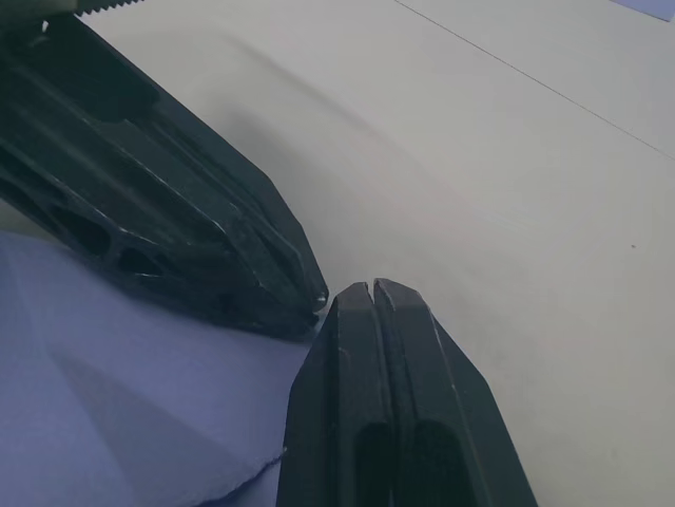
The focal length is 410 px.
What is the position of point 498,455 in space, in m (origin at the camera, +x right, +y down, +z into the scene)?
(0.022, 0.028, 0.056)

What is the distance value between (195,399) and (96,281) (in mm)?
36

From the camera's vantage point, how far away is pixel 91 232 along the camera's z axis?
79 mm

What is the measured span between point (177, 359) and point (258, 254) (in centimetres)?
2.7

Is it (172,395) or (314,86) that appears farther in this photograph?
(314,86)

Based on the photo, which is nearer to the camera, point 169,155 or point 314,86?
point 169,155

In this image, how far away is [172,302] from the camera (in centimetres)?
9.3

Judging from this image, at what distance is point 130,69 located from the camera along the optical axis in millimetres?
89

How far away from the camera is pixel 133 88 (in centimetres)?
8.7

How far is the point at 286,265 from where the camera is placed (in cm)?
9.0

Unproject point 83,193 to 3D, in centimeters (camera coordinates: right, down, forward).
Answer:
(-4.7, -1.1, 7.5)

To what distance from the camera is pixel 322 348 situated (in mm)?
71

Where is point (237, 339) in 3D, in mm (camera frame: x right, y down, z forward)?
(-23, 20, 94)

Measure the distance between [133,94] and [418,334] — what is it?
0.076 m

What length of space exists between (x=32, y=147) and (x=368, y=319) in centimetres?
6.9

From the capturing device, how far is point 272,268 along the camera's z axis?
88 mm

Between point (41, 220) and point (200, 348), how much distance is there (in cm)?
4.0

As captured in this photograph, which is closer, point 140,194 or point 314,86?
point 140,194

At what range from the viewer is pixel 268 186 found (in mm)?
96

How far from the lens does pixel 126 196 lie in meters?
0.078
